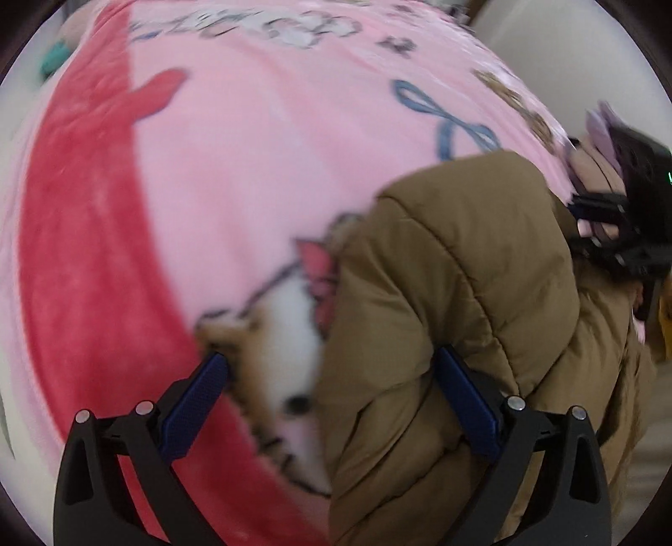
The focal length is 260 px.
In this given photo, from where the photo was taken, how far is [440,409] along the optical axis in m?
0.09

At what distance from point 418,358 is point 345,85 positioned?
0.23 m

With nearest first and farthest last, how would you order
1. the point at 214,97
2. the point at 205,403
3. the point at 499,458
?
1. the point at 499,458
2. the point at 205,403
3. the point at 214,97

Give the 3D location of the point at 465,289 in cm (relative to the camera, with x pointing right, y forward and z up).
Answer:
(5.2, 9.2, -0.3)

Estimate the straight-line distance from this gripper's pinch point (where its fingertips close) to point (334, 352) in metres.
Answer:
0.03

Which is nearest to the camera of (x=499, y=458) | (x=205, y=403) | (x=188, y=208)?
(x=499, y=458)

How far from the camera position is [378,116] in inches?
7.17

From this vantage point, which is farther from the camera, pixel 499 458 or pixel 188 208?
pixel 188 208

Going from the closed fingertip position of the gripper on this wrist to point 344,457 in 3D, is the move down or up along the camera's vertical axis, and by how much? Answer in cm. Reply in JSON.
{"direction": "down", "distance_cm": 3.5}

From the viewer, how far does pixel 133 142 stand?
124 millimetres

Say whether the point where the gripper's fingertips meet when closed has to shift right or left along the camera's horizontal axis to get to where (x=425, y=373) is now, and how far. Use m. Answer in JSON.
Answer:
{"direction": "right", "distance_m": 0.039}

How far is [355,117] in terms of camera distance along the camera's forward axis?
17.5cm

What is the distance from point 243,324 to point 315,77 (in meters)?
0.22

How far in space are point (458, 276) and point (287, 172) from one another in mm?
111

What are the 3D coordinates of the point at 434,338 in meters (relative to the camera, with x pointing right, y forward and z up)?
(0.044, 0.104, -0.024)

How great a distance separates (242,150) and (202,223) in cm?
5.6

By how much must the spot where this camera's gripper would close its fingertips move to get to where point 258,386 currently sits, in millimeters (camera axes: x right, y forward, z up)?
(-33, -24, -12)

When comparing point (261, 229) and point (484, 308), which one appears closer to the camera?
point (484, 308)

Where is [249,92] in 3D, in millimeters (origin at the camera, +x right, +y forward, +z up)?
(-66, 158, 151)

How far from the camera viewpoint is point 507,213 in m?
0.10

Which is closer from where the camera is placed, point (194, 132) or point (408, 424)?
point (408, 424)

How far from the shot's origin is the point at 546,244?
0.09 metres

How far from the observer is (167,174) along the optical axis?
4.91 inches

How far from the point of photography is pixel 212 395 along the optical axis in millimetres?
89

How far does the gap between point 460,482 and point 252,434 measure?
92 millimetres

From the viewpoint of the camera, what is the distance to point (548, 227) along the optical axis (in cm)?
9.6

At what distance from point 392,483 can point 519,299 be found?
9.3 centimetres
